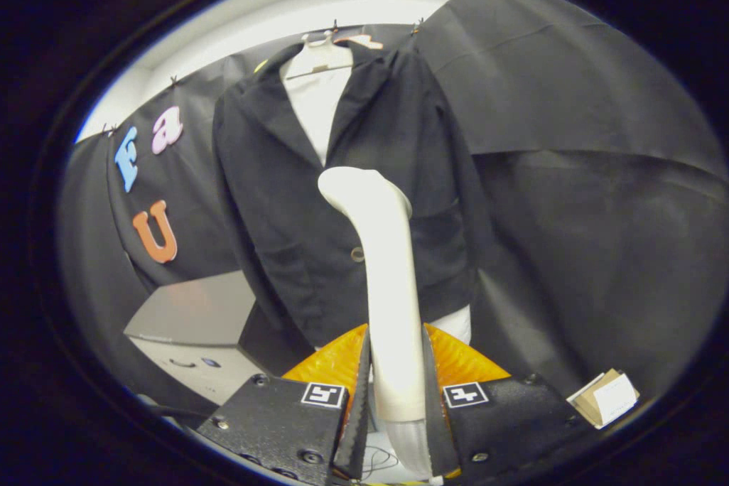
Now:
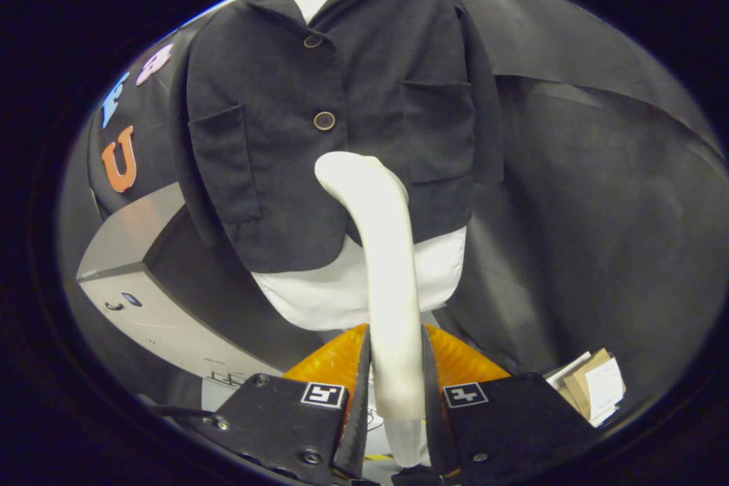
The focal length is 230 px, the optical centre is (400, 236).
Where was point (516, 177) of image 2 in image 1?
[516, 242]
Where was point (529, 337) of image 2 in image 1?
[553, 372]
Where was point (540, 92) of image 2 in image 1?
[524, 163]
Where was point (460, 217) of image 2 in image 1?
[464, 295]
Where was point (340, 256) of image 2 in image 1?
hidden
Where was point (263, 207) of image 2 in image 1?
[324, 306]
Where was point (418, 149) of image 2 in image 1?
[425, 259]
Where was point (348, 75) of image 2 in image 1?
hidden
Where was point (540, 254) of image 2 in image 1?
[547, 303]
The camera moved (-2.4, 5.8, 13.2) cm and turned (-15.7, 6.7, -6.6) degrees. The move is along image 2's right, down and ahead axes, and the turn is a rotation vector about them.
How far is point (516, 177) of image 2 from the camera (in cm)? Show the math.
Match in image 1: (516, 242)
Lens distortion: too large to triangulate
Depth: about 54.0 cm
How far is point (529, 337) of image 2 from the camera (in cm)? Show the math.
Match in image 1: (553, 372)
Lens distortion: too large to triangulate
Depth: about 72.3 cm
